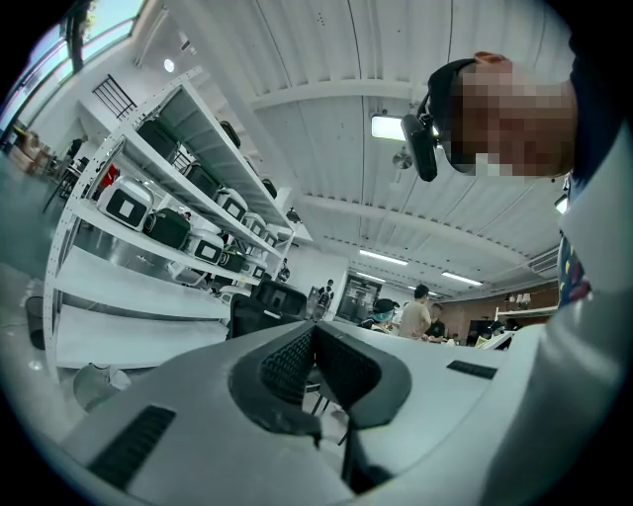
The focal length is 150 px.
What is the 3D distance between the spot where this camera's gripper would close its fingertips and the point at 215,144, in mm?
1403

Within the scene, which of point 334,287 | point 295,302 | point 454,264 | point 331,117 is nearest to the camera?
point 295,302

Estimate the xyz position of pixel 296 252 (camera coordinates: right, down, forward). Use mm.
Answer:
(-765, 41, 5781)

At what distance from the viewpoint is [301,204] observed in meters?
3.08

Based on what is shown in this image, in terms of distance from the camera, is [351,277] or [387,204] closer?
[387,204]

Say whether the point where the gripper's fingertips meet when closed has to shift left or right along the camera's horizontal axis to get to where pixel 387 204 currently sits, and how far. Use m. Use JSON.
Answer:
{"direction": "right", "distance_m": 1.219}

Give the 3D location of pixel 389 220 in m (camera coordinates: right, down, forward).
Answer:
(1.328, -0.555, 2.513)

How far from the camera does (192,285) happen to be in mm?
1539

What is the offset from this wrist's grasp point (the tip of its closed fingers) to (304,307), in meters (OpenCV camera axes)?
(-0.077, 0.280, 0.736)

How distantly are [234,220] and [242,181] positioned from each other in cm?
46.1

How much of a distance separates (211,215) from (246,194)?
0.48 meters

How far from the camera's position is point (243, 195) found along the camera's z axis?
5.211 ft

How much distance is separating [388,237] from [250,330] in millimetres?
3400

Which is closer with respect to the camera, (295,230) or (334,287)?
(295,230)

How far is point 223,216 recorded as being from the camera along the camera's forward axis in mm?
1012

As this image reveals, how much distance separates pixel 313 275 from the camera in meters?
5.54

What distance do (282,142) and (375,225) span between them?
7.926 ft

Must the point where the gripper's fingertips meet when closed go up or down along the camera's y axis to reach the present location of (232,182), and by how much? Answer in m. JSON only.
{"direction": "up", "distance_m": 0.780}

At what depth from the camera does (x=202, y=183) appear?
0.86 m

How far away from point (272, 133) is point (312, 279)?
4.67 metres

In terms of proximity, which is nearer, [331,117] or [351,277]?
[331,117]

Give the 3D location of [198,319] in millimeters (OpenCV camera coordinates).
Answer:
(-1595, 930, 1614)

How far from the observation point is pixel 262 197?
1.47 meters

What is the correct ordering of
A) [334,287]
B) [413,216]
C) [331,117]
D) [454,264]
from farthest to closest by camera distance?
[334,287] → [454,264] → [413,216] → [331,117]

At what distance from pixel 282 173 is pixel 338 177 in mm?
922

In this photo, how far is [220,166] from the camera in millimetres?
1151

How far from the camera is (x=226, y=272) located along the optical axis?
1.22 meters
